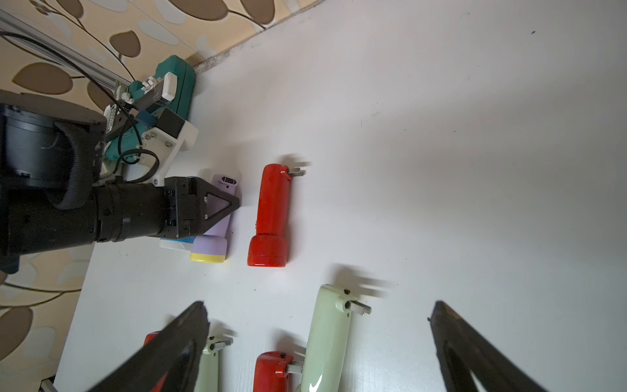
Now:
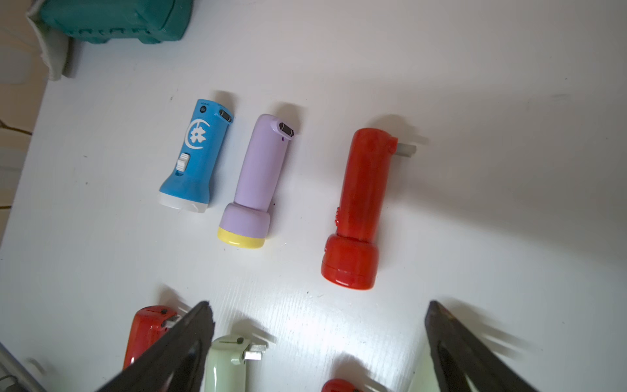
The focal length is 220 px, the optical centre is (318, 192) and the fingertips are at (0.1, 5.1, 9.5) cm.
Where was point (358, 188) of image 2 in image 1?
[266, 201]
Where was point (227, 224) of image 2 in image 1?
[195, 248]
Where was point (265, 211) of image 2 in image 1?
[222, 237]
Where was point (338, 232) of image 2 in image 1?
[257, 233]
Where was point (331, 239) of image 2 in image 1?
[253, 238]
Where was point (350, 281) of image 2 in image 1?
[266, 262]
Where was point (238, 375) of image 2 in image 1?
[209, 363]
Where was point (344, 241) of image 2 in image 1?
[260, 236]
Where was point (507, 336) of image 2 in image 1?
[375, 281]
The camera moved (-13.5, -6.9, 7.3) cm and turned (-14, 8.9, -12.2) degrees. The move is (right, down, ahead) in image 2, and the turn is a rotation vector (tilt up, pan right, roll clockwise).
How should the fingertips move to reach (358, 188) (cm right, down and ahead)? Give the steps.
Match in image 1: (266, 201)
Lens distortion: small
Without the rotation = (266, 201) rotated by (14, -8.9, 12.2) degrees = (232, 130)
Shift in x = 232 - 358 = -126 px
Pixels from centre = 232 - 318 = -86 px
Depth = (focal length · move right - pixels from centre · move ahead) / shift = (220 · (-13.5) - (-86) · 7.3) / (-126) = (-2970 - (-627.8)) / (-126) = -2342.2 / (-126) = 18.6 cm
Right of the camera = (x - centre x) · depth / focal length = (358 - 318) · 18.6 / 220 = 3.4 cm
Down from the camera = (y - centre y) · depth / focal length = (188 - 192) · 18.6 / 220 = -0.3 cm
Offset = (right, down, depth) - fingertips = (3.4, -0.3, 18.6) - (0.1, 5.1, 9.5) = (3.3, -5.4, 9.1) cm
Between the fingers? no
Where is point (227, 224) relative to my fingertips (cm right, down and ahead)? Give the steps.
Match in image 1: (195, 248)
Lens distortion: small
Without the rotation = (195, 248) rotated by (14, -8.9, 12.2) degrees = (144, 163)
Shift in x = 144 - 227 = -83 px
Pixels from centre = 144 - 318 = -174 px
Depth = (focal length · move right - pixels from centre · move ahead) / shift = (220 · (-13.5) - (-174) · 7.3) / (-83) = (-2970 - (-1270.2)) / (-83) = -1699.8 / (-83) = 20.5 cm
Right of the camera = (x - centre x) · depth / focal length = (227 - 318) · 20.5 / 220 = -8.5 cm
Down from the camera = (y - centre y) · depth / focal length = (224 - 192) · 20.5 / 220 = 3.0 cm
Offset = (right, down, depth) - fingertips = (-8.5, 3.0, 20.5) - (0.1, 5.1, 9.5) = (-8.6, -2.1, 11.0) cm
Between the fingers? no
